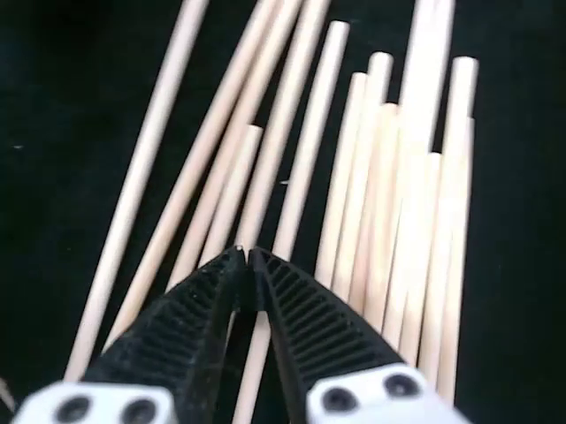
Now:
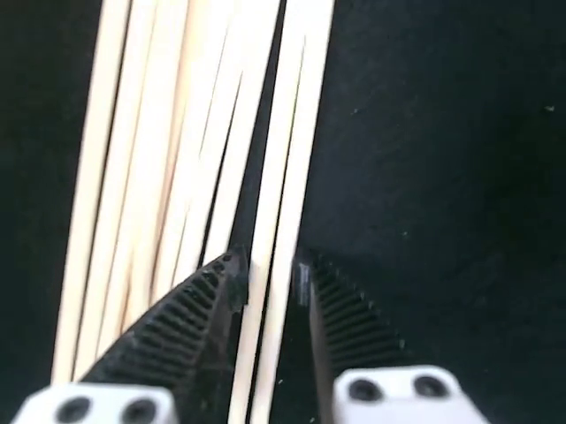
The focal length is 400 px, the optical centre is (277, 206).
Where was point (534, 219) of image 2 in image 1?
out of view
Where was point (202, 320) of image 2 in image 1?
on the gripper
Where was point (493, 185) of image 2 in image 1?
out of view
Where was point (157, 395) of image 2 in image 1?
on the gripper
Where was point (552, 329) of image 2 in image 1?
out of view
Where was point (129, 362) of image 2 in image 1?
on the gripper
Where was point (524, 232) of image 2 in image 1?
out of view
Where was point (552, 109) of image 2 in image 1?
out of view
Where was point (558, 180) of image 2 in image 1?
out of view
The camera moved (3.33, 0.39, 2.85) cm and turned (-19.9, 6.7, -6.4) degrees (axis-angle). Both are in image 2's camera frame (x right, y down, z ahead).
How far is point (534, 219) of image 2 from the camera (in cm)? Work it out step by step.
Match in image 1: out of view, so can't triangulate
Depth ≈ 11.9 cm
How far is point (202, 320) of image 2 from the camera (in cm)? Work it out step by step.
Match in image 1: it moves with the camera, so can't triangulate
Depth ≈ 9.8 cm
